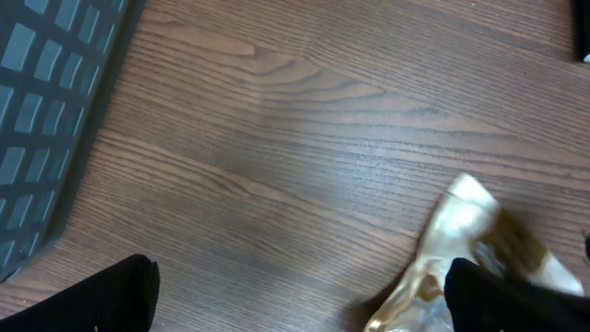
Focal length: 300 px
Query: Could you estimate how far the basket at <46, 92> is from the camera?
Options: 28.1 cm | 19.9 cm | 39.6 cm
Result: 19.9 cm
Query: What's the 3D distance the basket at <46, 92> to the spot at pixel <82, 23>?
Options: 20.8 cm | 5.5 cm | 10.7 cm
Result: 5.5 cm
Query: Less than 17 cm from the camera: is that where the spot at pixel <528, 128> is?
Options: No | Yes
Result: No
